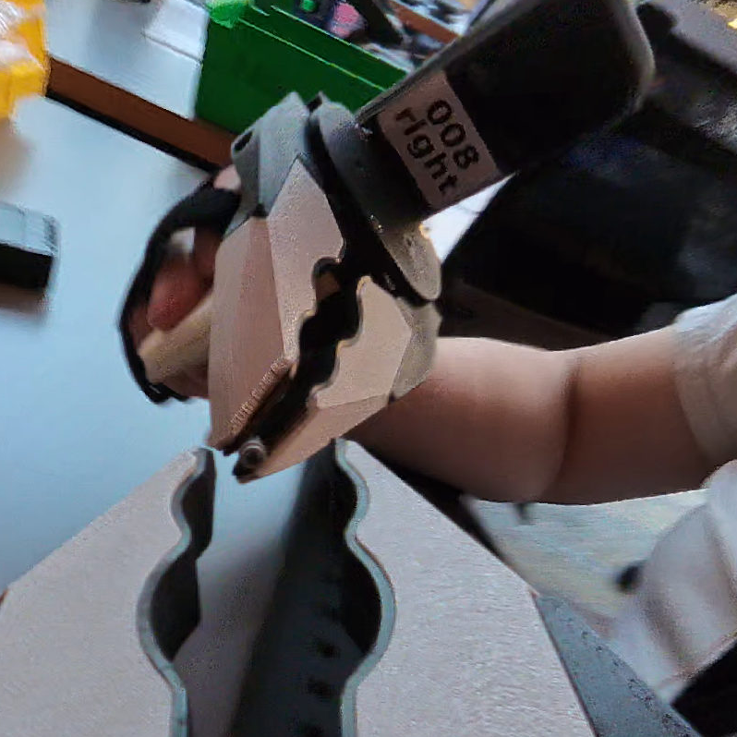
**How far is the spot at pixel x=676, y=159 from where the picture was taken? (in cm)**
Around 101.3 centimeters

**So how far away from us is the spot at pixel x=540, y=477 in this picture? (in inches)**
Around 18.3 inches

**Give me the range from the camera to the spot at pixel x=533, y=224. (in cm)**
Around 107.2 centimeters

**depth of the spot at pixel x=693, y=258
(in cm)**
Around 112.2 centimeters

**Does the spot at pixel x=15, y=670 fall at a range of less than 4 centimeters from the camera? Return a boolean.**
False

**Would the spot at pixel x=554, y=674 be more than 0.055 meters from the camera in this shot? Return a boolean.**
True

